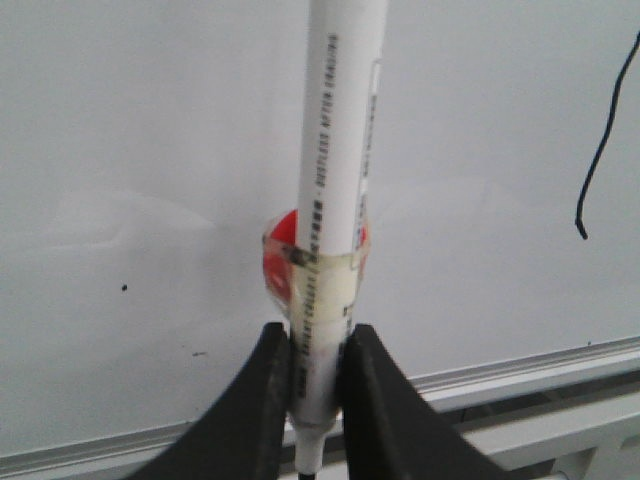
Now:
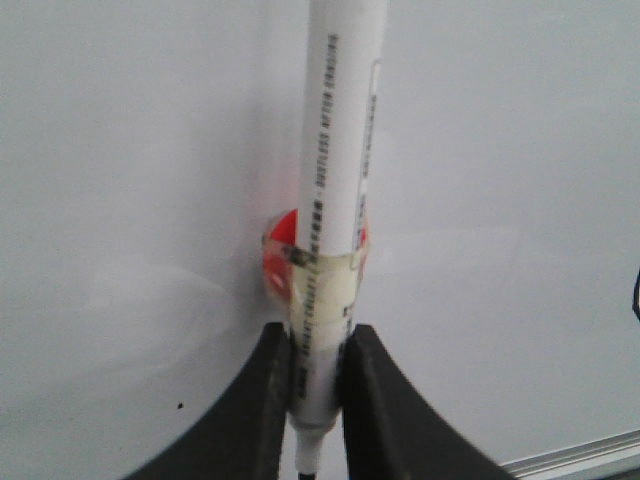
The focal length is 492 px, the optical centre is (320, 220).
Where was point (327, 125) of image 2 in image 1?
moved
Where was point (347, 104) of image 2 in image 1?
moved
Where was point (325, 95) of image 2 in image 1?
moved
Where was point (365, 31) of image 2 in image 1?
moved
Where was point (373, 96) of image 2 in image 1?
moved
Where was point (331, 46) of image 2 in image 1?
moved
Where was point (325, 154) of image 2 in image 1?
moved
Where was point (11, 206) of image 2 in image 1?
out of view
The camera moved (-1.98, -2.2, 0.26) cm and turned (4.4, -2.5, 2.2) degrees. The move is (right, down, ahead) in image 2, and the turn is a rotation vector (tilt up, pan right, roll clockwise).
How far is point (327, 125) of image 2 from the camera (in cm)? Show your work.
In image 1: it moved, so can't triangulate
Depth: about 9.6 cm
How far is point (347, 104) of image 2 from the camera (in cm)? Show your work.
In image 1: it moved, so can't triangulate
Depth: about 9.5 cm
